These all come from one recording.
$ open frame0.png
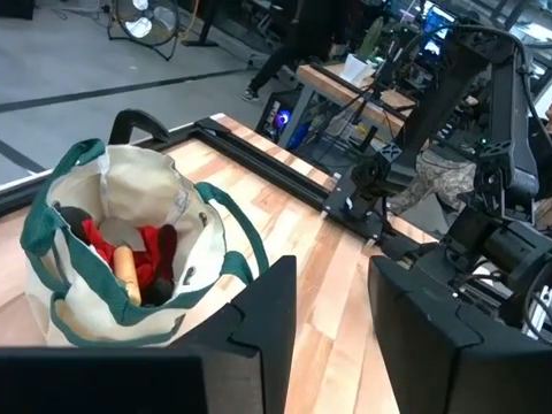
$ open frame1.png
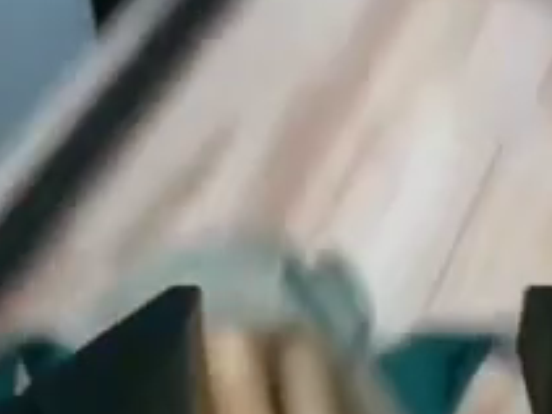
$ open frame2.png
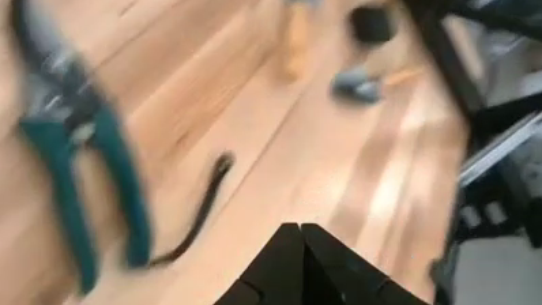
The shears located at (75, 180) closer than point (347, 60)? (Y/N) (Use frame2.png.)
Y.
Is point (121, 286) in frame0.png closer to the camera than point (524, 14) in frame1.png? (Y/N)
Y.
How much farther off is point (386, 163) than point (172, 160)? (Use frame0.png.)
13.9 in.
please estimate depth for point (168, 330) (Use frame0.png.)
11.7 in.
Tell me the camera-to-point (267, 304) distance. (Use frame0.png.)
2.9 in.
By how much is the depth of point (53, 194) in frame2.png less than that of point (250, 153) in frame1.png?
5.9 in.
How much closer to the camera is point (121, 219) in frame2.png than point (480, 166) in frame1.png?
5.2 in.
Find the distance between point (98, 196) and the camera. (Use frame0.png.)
16.6 in.
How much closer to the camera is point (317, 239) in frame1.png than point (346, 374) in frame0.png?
4.5 in.
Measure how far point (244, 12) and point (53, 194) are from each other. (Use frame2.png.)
10.2 in.
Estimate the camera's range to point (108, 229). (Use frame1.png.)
14.9 in.
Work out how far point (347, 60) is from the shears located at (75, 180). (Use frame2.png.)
15.1 in.
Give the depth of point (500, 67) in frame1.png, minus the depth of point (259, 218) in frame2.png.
2.8 in.
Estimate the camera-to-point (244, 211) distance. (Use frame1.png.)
15.4 in.
